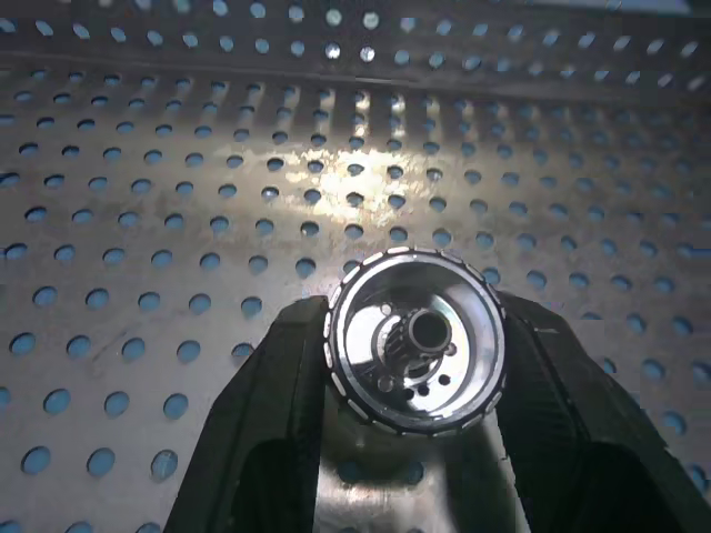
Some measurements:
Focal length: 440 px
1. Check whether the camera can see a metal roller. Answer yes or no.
Yes
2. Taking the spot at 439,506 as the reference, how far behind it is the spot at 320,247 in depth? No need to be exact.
by 46 millimetres
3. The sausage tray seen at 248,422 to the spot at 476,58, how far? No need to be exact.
This photo doesn't show any sausage tray.
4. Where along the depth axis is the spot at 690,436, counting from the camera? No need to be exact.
I'd estimate 121 millimetres.
